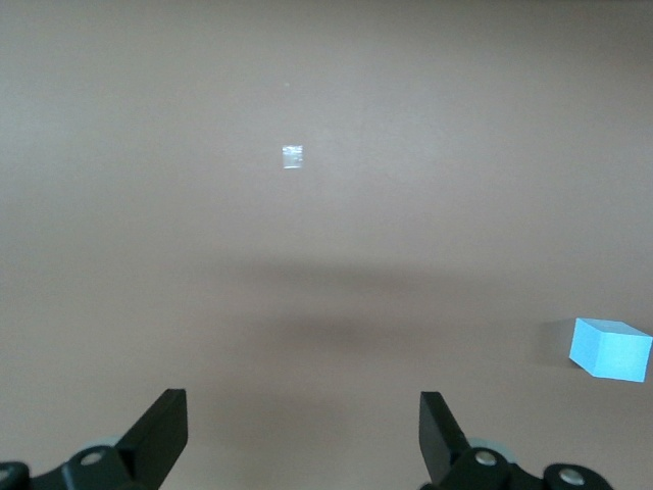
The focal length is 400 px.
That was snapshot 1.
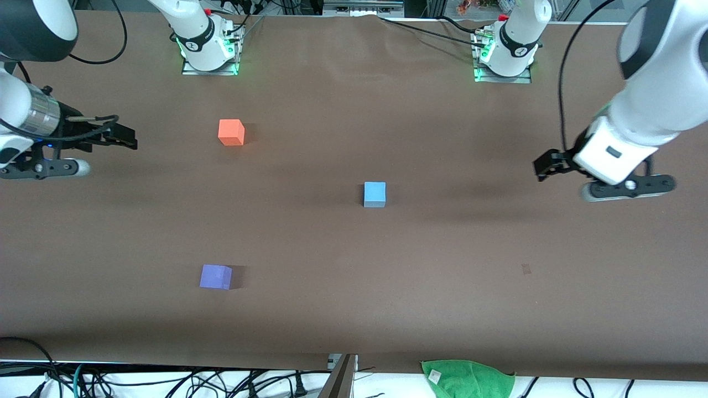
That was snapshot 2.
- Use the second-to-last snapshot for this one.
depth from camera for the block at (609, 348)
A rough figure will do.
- 49 cm.
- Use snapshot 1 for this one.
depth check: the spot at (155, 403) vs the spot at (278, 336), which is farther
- The spot at (278, 336).
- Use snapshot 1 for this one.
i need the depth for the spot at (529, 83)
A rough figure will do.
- 50 cm.
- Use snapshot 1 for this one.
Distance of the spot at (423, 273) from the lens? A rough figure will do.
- 55 cm.
